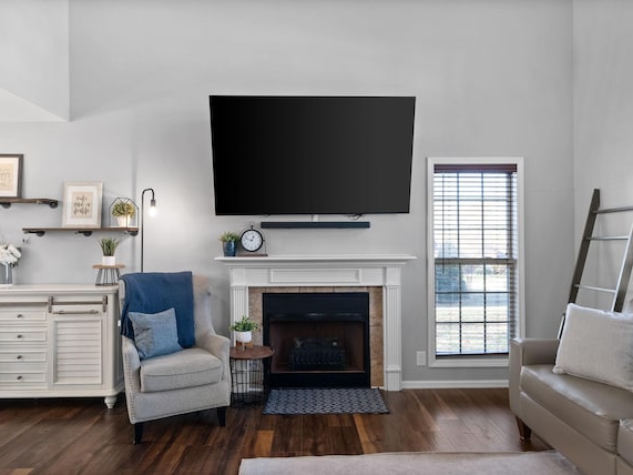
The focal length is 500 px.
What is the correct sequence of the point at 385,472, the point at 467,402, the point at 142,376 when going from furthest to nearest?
the point at 467,402
the point at 142,376
the point at 385,472

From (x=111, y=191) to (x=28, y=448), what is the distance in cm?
214

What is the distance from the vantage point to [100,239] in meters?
4.40

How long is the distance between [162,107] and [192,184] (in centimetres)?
73

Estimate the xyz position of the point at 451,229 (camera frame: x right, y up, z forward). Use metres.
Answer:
(1.21, 0.07, 4.48)

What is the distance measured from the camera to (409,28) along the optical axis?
14.6 ft

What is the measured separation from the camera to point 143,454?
9.98 ft

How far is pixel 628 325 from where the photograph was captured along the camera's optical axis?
107 inches

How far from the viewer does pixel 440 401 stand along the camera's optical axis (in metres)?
4.04

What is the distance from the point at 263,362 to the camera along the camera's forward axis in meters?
4.29

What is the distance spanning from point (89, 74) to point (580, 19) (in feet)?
14.1

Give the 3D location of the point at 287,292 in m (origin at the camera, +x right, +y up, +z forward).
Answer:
(-0.25, -0.48, 4.33)

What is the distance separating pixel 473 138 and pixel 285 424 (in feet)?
9.44

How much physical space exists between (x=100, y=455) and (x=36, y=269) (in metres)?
2.05

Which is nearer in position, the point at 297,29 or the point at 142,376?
the point at 142,376

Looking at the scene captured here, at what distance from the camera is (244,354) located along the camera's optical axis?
12.5ft

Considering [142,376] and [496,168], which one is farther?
[496,168]

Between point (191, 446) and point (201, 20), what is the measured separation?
3465 millimetres

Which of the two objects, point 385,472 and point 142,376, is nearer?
point 385,472

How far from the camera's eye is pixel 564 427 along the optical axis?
265cm

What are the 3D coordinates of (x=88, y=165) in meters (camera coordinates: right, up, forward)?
(-2.01, 0.63, 4.40)

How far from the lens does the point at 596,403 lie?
2440 mm

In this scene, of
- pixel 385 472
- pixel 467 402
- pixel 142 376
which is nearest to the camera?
pixel 385 472
